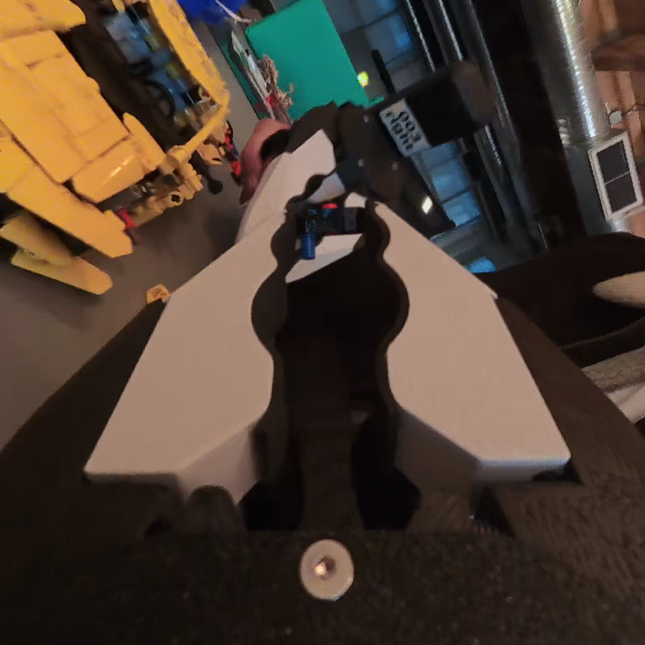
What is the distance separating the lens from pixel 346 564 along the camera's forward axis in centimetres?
5.7

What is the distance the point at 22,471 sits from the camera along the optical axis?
6.8 centimetres

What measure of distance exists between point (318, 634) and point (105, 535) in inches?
1.14

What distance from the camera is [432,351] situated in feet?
0.27

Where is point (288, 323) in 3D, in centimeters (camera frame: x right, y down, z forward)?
(-2.5, -0.5, 37.0)

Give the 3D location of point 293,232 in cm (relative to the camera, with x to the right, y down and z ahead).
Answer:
(-0.8, -2.7, 12.7)

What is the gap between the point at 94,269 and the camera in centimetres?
17.5

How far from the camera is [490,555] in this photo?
0.181 ft

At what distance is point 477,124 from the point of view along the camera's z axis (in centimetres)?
26.6

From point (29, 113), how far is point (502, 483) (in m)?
0.15

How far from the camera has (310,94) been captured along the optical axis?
4.479 ft

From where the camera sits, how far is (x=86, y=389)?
79 millimetres

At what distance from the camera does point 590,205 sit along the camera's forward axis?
12.863ft

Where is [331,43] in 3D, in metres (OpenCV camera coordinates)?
(0.032, -0.884, 1.304)
